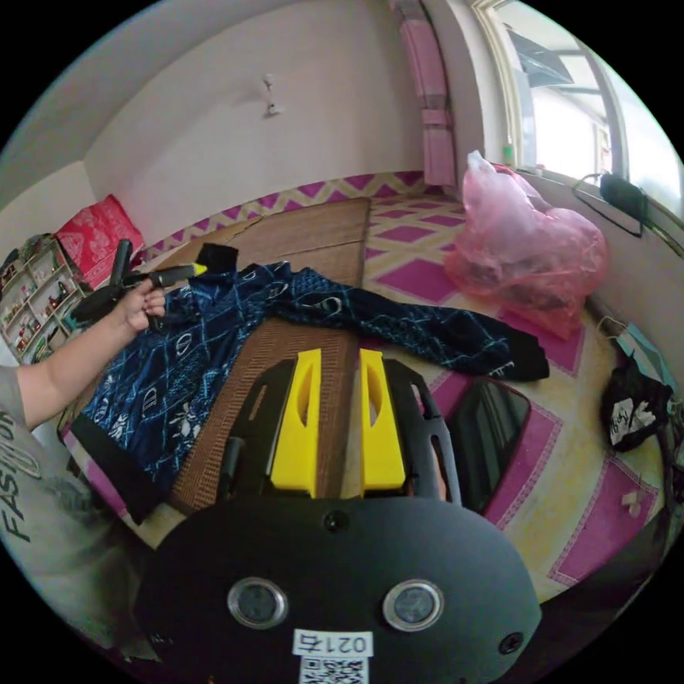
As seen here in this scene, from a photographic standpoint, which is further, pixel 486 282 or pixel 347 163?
pixel 347 163

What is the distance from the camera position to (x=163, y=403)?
32.1 centimetres

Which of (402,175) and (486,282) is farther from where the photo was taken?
(402,175)

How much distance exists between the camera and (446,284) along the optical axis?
17.31 inches

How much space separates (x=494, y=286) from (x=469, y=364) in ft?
0.68

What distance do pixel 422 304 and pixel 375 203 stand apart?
47.26 inches

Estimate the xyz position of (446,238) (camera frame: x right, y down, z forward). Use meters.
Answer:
(0.348, -0.346, 0.642)

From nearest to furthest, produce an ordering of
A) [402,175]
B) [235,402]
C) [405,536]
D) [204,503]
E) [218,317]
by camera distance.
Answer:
[405,536], [204,503], [235,402], [218,317], [402,175]

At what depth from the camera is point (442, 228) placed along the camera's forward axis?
2.376ft

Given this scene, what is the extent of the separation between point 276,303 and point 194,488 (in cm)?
36.7

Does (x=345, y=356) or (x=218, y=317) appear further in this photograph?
(x=218, y=317)

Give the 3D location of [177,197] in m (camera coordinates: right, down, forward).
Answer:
(-1.648, -1.478, 1.561)

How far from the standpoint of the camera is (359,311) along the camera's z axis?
14.72 inches

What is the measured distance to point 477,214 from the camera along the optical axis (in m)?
0.37

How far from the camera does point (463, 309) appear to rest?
0.34 meters

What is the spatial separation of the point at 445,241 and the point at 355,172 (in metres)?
1.25

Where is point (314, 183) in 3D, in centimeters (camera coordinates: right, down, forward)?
(-21.4, -125.7, 148.8)

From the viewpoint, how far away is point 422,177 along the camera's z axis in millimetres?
1337

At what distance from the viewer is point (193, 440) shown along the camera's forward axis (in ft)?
0.86

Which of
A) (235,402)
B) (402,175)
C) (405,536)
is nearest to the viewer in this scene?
(405,536)

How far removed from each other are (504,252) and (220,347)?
23.40 inches

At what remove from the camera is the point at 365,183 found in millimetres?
1444

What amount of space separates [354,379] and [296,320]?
0.600 ft
